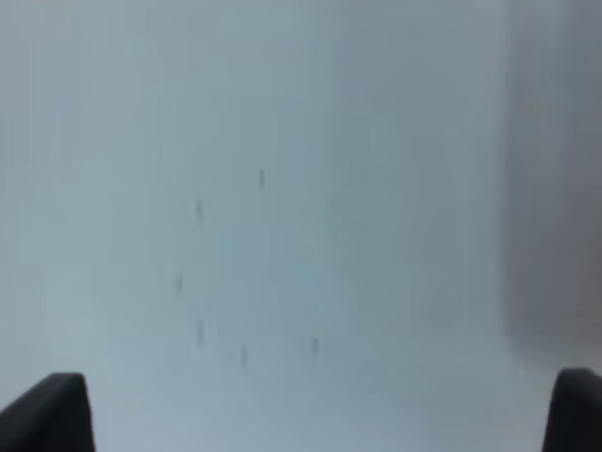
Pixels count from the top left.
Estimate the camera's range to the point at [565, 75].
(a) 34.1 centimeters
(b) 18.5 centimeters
a

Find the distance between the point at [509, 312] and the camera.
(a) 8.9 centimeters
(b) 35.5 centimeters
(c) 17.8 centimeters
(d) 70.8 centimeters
b

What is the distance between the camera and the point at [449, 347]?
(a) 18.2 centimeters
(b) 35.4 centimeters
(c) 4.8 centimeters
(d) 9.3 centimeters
b

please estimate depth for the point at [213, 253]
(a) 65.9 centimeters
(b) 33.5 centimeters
b

